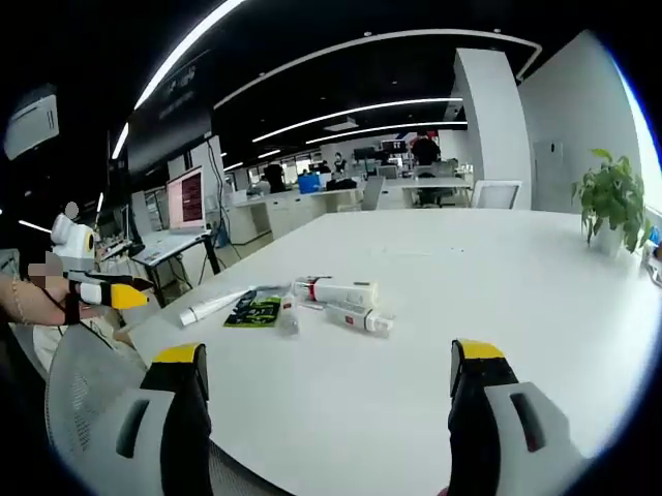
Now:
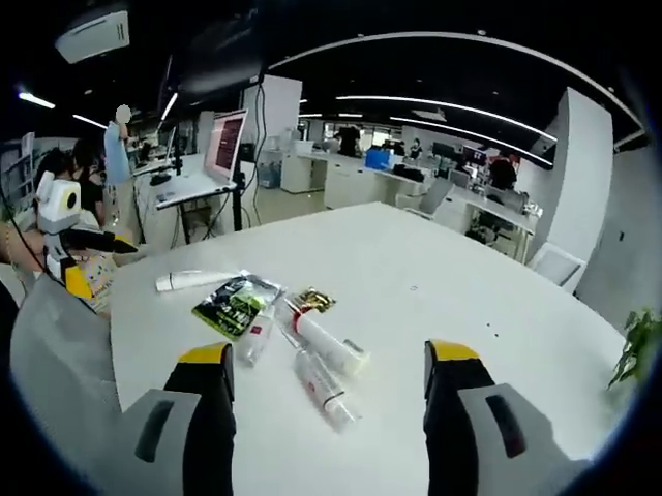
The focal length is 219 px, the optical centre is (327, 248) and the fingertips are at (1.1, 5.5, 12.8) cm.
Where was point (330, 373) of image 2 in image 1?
[355, 305]
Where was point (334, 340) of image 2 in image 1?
[346, 287]
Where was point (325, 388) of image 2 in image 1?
[357, 312]
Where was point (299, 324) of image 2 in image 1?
[316, 292]
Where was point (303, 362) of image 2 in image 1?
[333, 311]
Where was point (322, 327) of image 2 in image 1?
[333, 285]
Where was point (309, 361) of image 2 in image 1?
[336, 309]
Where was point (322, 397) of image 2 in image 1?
[360, 321]
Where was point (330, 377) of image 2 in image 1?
[357, 306]
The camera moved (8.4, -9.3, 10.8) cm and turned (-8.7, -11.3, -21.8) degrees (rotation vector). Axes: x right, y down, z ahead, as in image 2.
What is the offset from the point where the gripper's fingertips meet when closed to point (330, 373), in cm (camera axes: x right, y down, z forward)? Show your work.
Match in image 1: (355, 305)
Lens distortion: too large to triangulate
Depth by eye ~ 24.6 cm
Right of the camera ~ 0.3 cm
Down from the camera ~ 16.0 cm
Offset = (right, down, depth) - fingertips = (0.3, 16.0, 24.6) - (1.1, 5.5, 12.8) = (-0.8, 10.5, 11.8) cm
Between the fingers? no
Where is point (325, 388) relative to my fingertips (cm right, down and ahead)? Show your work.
Match in image 1: (357, 312)
Lens distortion: too large to triangulate
Depth by eye ~ 22.4 cm
Right of the camera ~ -0.3 cm
Down from the camera ~ 16.8 cm
Offset = (right, down, depth) - fingertips = (-0.3, 16.8, 22.4) - (1.1, 5.5, 12.8) = (-1.4, 11.3, 9.6) cm
Between the fingers? no
